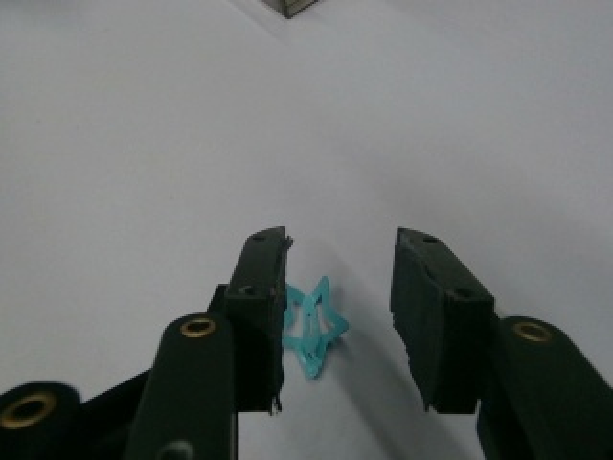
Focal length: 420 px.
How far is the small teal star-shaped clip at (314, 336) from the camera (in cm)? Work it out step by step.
True size ≈ 2.9 cm
Edge pixels: (311, 378), (318, 283)
Size in pixels = √((318 − 311)² + (378 − 283)²) = 95 px
Distance from the camera = focal length × true size ÷ size in pixels = 420 × 2.9 ÷ 95 = 12.8 cm
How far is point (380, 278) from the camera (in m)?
0.13
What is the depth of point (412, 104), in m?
0.17
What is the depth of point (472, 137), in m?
0.16
